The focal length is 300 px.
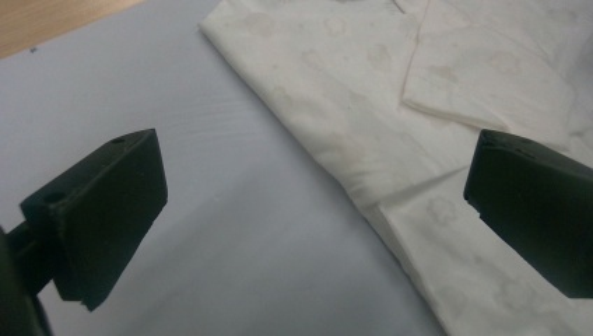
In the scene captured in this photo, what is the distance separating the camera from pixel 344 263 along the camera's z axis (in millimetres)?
135

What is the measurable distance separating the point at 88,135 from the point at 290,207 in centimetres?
10.0

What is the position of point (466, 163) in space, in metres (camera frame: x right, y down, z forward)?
(0.085, -0.003, 0.152)

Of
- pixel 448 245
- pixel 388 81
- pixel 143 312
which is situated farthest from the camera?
pixel 388 81

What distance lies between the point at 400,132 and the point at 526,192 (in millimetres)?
84

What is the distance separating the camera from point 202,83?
0.16 meters

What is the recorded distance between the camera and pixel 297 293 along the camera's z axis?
12.8cm

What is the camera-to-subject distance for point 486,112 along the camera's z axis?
161mm

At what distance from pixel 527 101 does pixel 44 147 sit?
242 millimetres

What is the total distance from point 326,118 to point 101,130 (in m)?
0.11

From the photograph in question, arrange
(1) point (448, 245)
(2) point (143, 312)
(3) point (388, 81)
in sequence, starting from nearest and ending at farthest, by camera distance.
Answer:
(2) point (143, 312)
(1) point (448, 245)
(3) point (388, 81)

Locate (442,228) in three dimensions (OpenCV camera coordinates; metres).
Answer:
(0.068, 0.028, 0.141)

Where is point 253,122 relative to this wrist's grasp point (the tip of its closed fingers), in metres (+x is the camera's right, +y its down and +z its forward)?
(-0.026, -0.018, 0.045)

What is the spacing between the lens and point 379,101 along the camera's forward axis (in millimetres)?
160

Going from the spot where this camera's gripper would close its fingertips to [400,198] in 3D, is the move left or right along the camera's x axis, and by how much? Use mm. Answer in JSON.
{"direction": "right", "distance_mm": 45}

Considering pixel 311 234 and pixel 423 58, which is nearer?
pixel 311 234

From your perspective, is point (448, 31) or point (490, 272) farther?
point (448, 31)

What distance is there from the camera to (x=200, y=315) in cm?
12.1

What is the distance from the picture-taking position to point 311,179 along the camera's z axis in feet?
0.48

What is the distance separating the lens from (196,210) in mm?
135

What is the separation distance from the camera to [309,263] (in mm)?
133

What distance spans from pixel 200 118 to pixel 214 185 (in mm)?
36

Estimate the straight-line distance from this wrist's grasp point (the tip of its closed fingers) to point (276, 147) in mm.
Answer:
45

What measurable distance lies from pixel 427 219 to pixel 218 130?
10.8cm

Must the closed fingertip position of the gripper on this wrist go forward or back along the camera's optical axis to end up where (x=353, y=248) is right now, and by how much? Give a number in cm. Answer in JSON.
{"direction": "forward", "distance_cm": 3.0}

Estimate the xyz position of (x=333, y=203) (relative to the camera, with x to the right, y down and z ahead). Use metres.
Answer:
(0.017, 0.017, 0.143)
